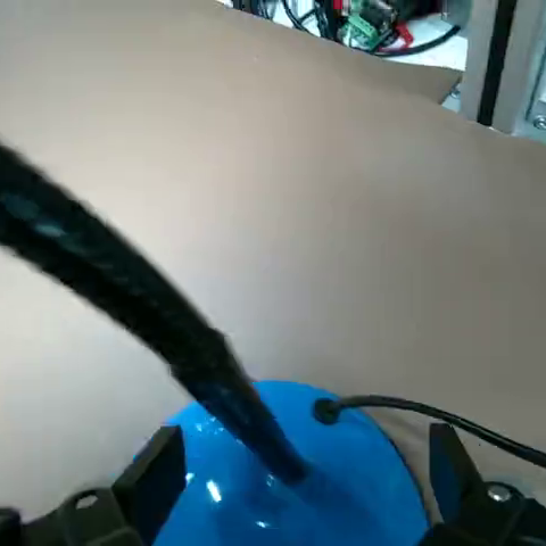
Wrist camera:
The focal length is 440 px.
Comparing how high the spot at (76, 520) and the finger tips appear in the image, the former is lower.
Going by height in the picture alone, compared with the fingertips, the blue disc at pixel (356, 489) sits lower.
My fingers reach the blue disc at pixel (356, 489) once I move 1.7 cm to the right, 2.7 cm down and 0.6 cm forward.
